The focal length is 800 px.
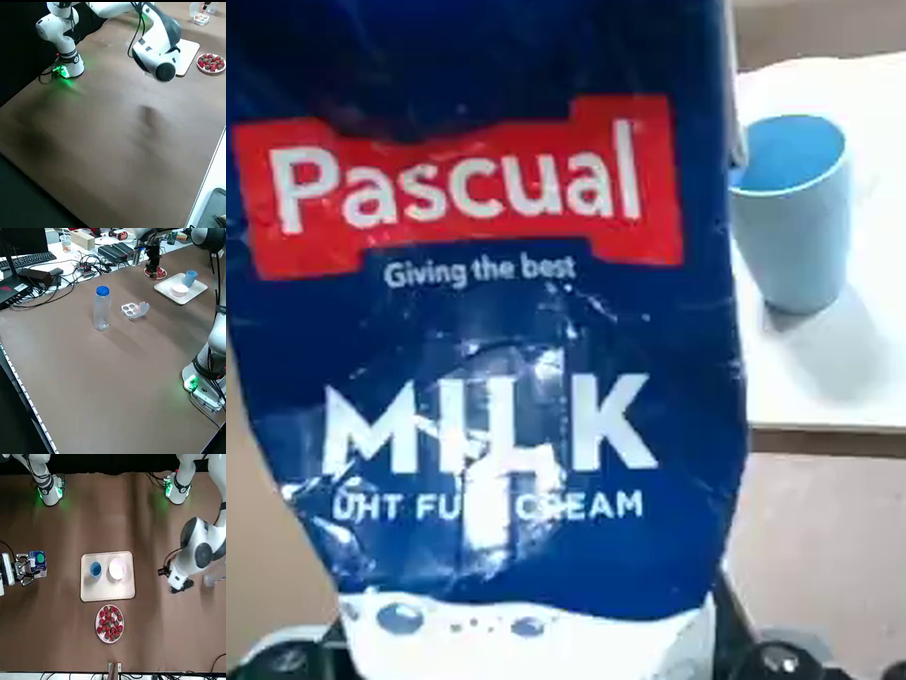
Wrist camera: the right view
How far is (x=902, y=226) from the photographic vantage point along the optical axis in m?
0.51

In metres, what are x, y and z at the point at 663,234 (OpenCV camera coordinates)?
(0.012, -0.013, 0.094)

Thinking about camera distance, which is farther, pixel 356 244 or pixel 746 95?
pixel 746 95

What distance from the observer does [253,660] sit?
0.11 metres

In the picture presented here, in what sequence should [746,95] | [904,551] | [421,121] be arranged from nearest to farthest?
[421,121] → [904,551] → [746,95]

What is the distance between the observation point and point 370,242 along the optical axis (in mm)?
99

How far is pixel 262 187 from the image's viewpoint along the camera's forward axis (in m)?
0.10

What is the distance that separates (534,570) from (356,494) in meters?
0.03

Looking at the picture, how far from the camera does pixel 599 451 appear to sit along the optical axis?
0.10 meters

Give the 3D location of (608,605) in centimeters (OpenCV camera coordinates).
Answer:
(0.5, 3.3, 10.1)

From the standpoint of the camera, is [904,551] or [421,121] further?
[904,551]

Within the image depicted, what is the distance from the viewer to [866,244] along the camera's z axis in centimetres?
50.5

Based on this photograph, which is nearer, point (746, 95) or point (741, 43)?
point (746, 95)

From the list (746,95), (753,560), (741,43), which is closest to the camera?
(753,560)

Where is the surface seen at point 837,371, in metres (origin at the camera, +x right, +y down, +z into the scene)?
(0.155, 0.018, 0.446)

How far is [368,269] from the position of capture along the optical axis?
101 millimetres

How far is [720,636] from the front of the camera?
11.8cm

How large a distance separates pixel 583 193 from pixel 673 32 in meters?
0.02

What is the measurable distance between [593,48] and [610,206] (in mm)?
18

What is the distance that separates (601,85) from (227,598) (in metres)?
0.49

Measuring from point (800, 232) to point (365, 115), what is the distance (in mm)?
372

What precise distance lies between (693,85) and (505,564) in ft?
0.21

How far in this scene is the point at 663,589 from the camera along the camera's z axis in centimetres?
10.1
